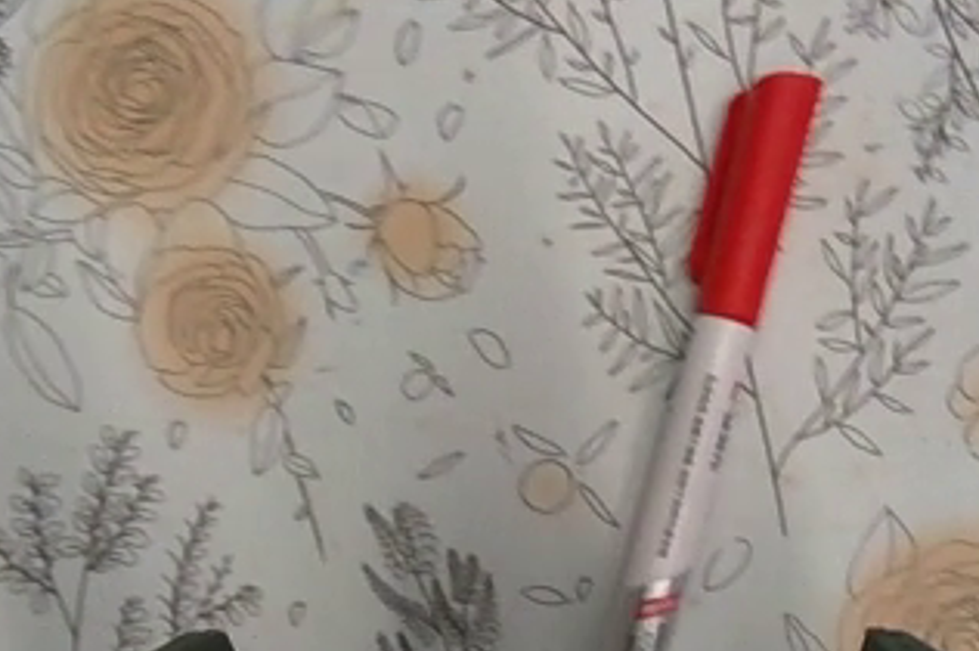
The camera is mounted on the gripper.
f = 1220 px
- What distance is the red cap @ [757, 162] from the camera at? Roughly is fine.
- 20 cm.
- Longest visible extent of the red cap @ [757, 162]? Roughly is fine.
- I make the red cap @ [757, 162] about 4 cm.
